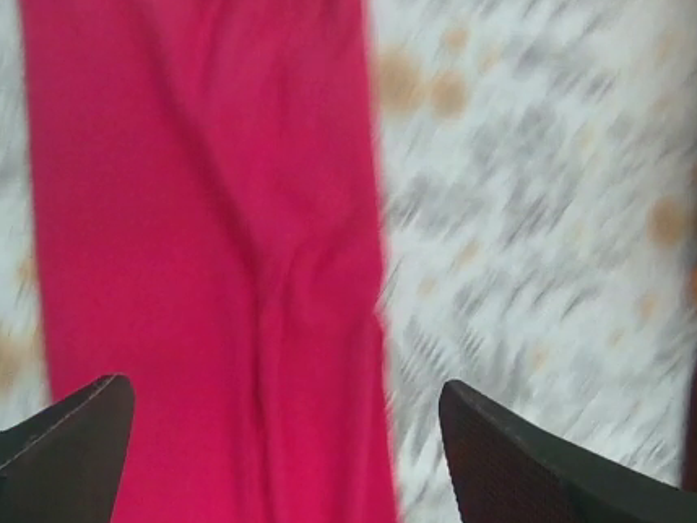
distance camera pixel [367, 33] around 387 millimeters
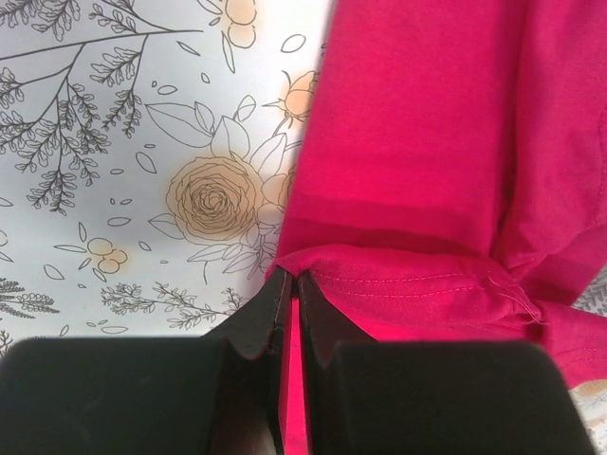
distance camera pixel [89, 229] around 149 millimeters
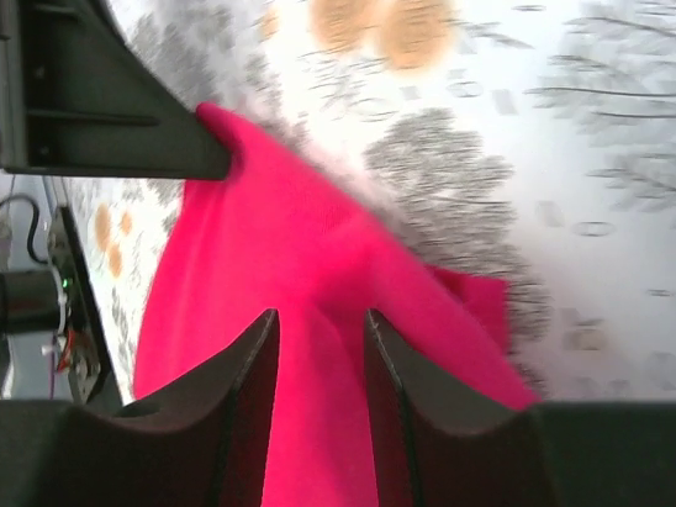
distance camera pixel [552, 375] around 138 millimeters
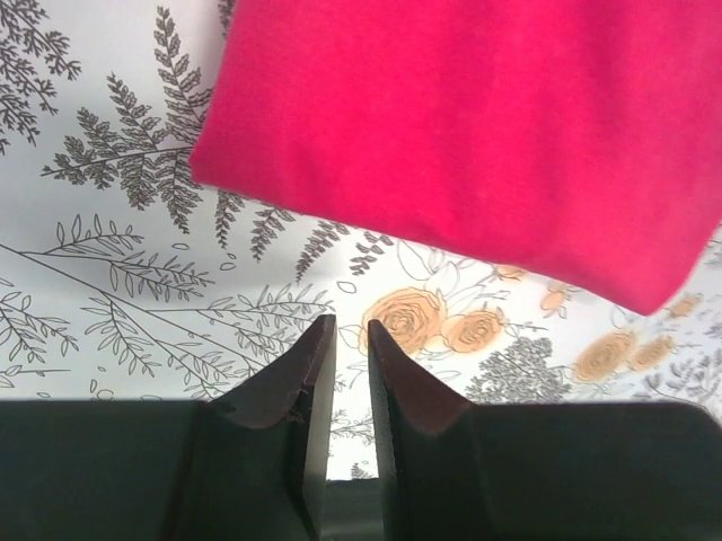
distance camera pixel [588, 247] around 159 millimeters
